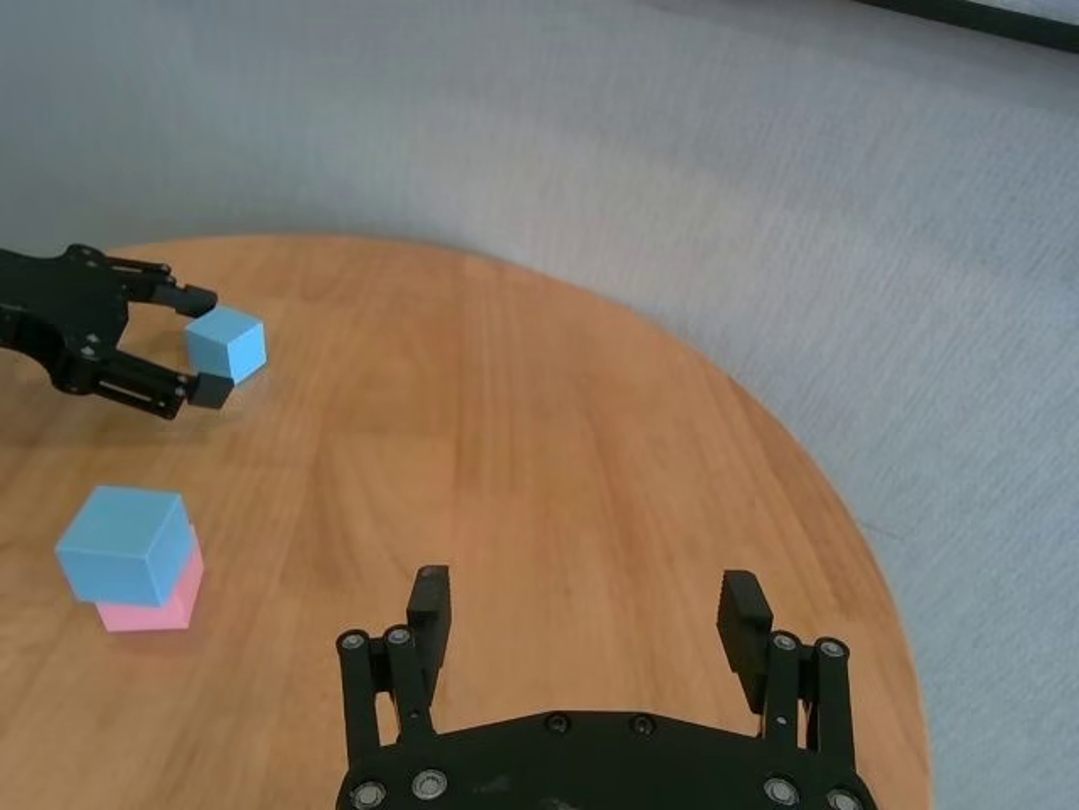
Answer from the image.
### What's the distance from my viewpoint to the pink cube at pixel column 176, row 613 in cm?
26.0 centimeters

